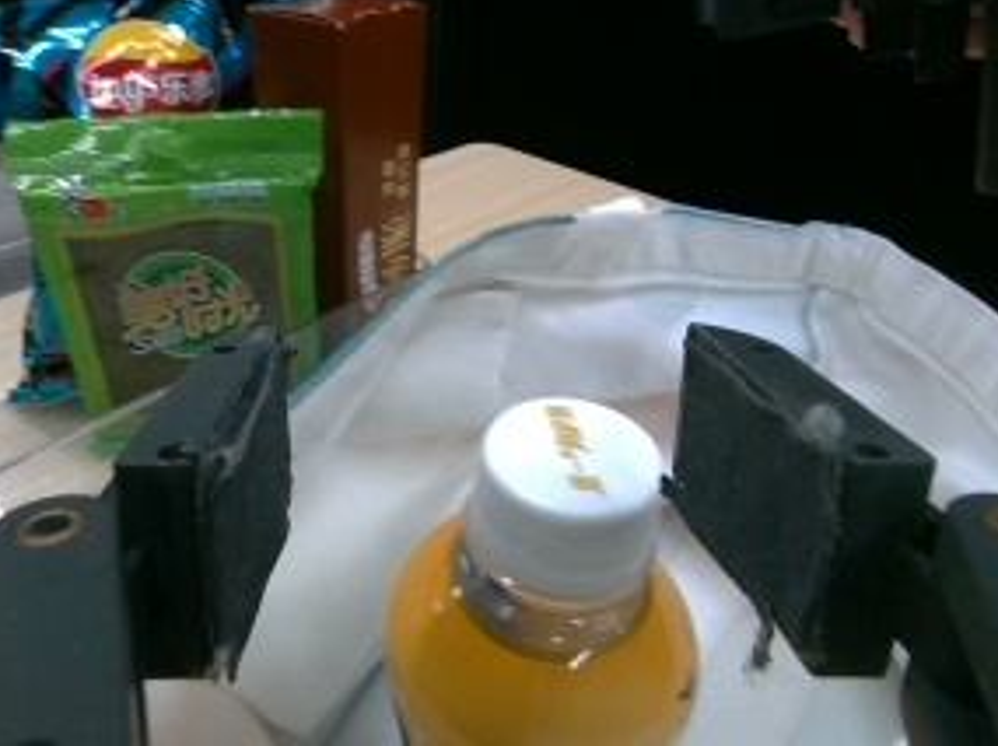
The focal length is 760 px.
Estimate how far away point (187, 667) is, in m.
0.075
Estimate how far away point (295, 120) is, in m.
0.282
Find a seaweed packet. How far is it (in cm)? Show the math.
Pixel: (169, 211)
Edges: (41, 267), (314, 253)
Apparent size = √((314 - 41)² + (267 - 253)²) = 273 px
Real size ≈ 10.5 cm
Distance from the camera = focal length · real size / apparent size = 760 · 10.5 / 273 = 29.2 cm
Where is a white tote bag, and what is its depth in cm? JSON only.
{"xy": [551, 313], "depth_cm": 28.0}
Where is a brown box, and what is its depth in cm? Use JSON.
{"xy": [337, 40], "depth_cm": 27.3}
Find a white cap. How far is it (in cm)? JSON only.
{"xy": [565, 499], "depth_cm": 11.6}
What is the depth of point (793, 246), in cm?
28.6
